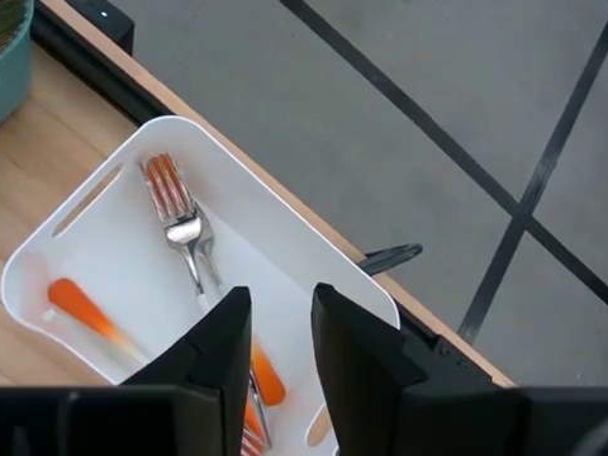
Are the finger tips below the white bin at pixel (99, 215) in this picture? yes
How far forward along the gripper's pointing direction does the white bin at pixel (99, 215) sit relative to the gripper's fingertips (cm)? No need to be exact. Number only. 17
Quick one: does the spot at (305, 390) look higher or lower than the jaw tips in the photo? lower
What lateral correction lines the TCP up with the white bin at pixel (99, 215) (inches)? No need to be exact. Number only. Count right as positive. -4
